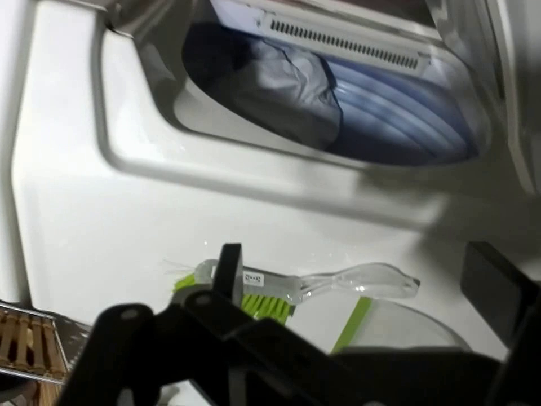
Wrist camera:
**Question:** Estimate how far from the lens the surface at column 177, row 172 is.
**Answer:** About 42.8 cm from the camera.

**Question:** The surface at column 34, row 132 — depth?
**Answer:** 39.7 cm.

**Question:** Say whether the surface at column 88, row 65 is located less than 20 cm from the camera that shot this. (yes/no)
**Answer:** no

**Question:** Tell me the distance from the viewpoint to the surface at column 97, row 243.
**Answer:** Roughly 45.6 cm from the viewpoint.

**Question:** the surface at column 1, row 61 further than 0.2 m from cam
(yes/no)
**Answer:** yes

